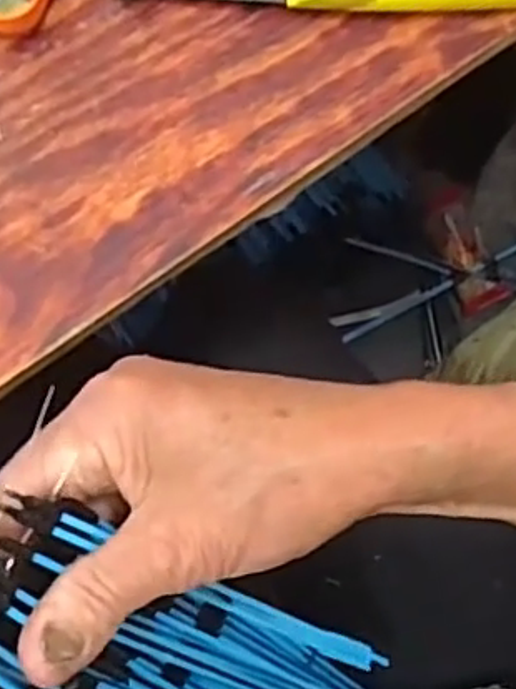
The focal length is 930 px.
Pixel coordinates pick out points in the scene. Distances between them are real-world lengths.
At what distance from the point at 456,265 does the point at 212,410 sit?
3.129 feet

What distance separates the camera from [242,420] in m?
0.264

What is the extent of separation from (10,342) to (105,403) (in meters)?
0.121

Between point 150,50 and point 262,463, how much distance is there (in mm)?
226

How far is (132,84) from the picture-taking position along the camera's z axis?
1.333ft

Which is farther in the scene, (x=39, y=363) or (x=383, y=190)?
(x=383, y=190)

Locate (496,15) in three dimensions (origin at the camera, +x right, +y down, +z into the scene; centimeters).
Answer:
(10.3, -14.0, 41.7)

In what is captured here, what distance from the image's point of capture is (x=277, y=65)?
41.2 centimetres

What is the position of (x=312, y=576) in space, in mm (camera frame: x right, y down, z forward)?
(33, 141, 552)

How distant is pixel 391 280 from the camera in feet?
3.829

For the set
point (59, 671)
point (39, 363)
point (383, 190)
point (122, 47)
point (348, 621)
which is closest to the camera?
point (59, 671)

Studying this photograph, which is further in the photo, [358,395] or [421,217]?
[421,217]

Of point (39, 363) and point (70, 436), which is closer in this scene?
point (70, 436)

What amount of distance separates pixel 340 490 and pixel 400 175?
93.1cm

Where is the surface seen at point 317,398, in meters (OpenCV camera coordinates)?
(0.017, 0.016, 0.269)

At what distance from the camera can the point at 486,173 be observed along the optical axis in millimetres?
1171

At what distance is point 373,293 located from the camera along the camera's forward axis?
1.162 meters

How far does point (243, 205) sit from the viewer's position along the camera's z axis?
391mm

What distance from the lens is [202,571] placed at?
0.261m

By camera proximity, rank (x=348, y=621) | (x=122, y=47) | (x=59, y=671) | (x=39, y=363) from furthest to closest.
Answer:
1. (x=348, y=621)
2. (x=122, y=47)
3. (x=39, y=363)
4. (x=59, y=671)

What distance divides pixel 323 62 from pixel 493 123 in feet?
2.602

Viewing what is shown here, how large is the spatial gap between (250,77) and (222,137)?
1.21 inches

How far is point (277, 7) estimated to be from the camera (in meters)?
0.418
